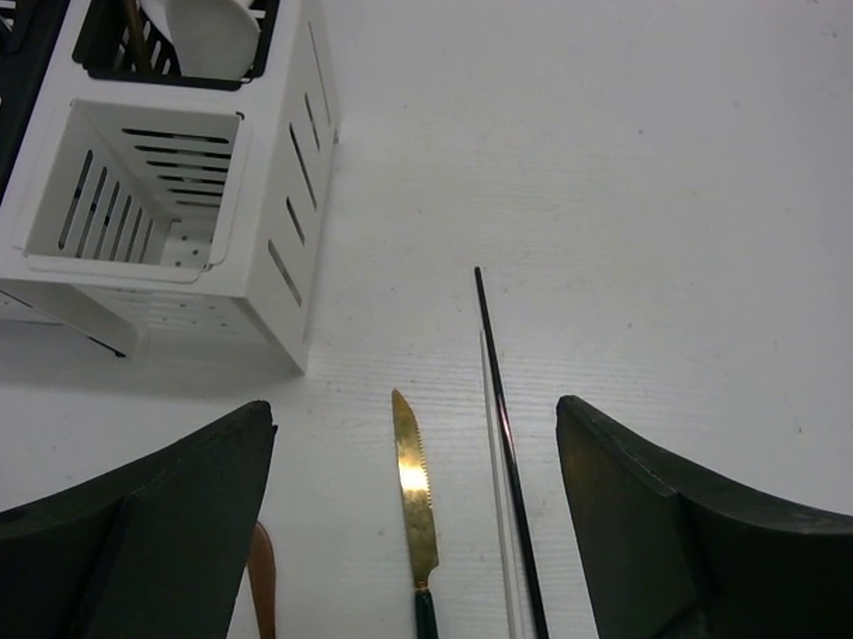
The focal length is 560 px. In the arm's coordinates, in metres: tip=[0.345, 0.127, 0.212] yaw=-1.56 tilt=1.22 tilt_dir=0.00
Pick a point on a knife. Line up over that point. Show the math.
Knife: at (410, 454)
Going straight down, the gripper lands at: (411, 480)
Offset right in the image ≈ -0.001 m
Offset up in the image ≈ 0.014 m
Image right, in the arm's axes = (cos(yaw), sin(yaw)) = (cos(-1.56), sin(-1.56)) = (0.011, -1.000)
Image up, in the arm's axes = (-sin(yaw), cos(yaw)) = (1.000, 0.011)
Move = offset right × image right + offset up × image up = -0.001 × (0.011, -1.000) + 0.014 × (1.000, 0.011) = (0.014, 0.001) m
Goal = tip + move = (0.345, 0.127) + (0.014, 0.001) = (0.359, 0.128) m
Distance to move = √(0.014² + 0.001²) = 0.014 m
Lined up before moving (within 0.02 m)? 0.014 < 0.02, so yes
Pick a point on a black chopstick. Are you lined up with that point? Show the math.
Black chopstick: at (540, 629)
Going straight down, the gripper lands at: (411, 480)
Offset right in the image ≈ 0.071 m
Offset up in the image ≈ -0.081 m
Image right, in the arm's axes = (cos(yaw), sin(yaw)) = (cos(-1.56), sin(-1.56)) = (0.011, -1.000)
Image up, in the arm's axes = (-sin(yaw), cos(yaw)) = (1.000, 0.011)
Move = offset right × image right + offset up × image up = 0.071 × (0.011, -1.000) + (-0.081) × (1.000, 0.011) = (-0.080, -0.072) m
Goal = tip + move = (0.345, 0.127) + (-0.080, -0.072) = (0.265, 0.055) m
Distance to move = √((-0.080)² + (-0.072)²) = 0.108 m
Lined up (within 0.02 m)? 0.108 ≥ 0.02, so no
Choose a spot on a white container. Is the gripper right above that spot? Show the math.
White container: at (157, 223)
Going straight down, the gripper lands at: (411, 480)
Offset right in the image ≈ -0.149 m
Offset up in the image ≈ 0.141 m
Image right, in the arm's axes = (cos(yaw), sin(yaw)) = (cos(-1.56), sin(-1.56)) = (0.011, -1.000)
Image up, in the arm's axes = (-sin(yaw), cos(yaw)) = (1.000, 0.011)
Move = offset right × image right + offset up × image up = -0.149 × (0.011, -1.000) + 0.141 × (1.000, 0.011) = (0.139, 0.151) m
Goal = tip + move = (0.345, 0.127) + (0.139, 0.151) = (0.484, 0.278) m
Distance to move = √(0.139² + 0.151²) = 0.205 m
Lined up (within 0.02 m)? 0.205 ≥ 0.02, so no
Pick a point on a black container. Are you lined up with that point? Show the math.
Black container: at (101, 46)
Going straight down, the gripper lands at: (411, 480)
Offset right in the image ≈ -0.146 m
Offset up in the image ≈ 0.182 m
Image right, in the arm's axes = (cos(yaw), sin(yaw)) = (cos(-1.56), sin(-1.56)) = (0.011, -1.000)
Image up, in the arm's axes = (-sin(yaw), cos(yaw)) = (1.000, 0.011)
Move = offset right × image right + offset up × image up = -0.146 × (0.011, -1.000) + 0.182 × (1.000, 0.011) = (0.180, 0.148) m
Goal = tip + move = (0.345, 0.127) + (0.180, 0.148) = (0.525, 0.275) m
Distance to move = √(0.180² + 0.148²) = 0.233 m
Lined up (within 0.02 m)? 0.233 ≥ 0.02, so no
